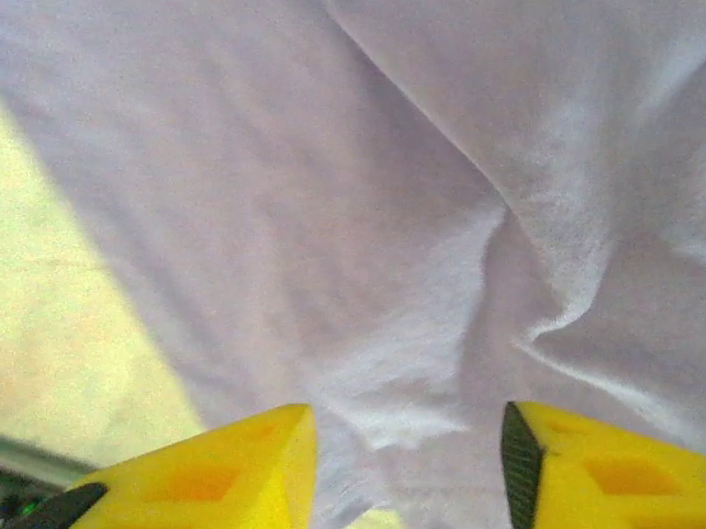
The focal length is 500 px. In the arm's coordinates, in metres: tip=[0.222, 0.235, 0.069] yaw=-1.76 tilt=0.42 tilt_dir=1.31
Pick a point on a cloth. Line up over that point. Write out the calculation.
Cloth: at (405, 185)
Where the gripper would land: (491, 288)
Offset right in the image: about -0.025 m
Offset up in the image: about 0.027 m
Image right, in the arm's axes = (cos(yaw), sin(yaw)) = (cos(-1.76), sin(-1.76)) = (-0.188, -0.982)
Image up, in the arm's axes = (-sin(yaw), cos(yaw)) = (0.982, -0.188)
Move = offset right * image right + offset up * image up = -0.025 * (-0.188, -0.982) + 0.027 * (0.982, -0.188) = (0.031, 0.019) m
Target = tip + move = (0.222, 0.235) + (0.031, 0.019) = (0.253, 0.254) m
Distance to move = sqrt(0.031^2 + 0.019^2) = 0.036 m
Lined up to begin with (within 0.02 m)? 0.036 >= 0.02, so no
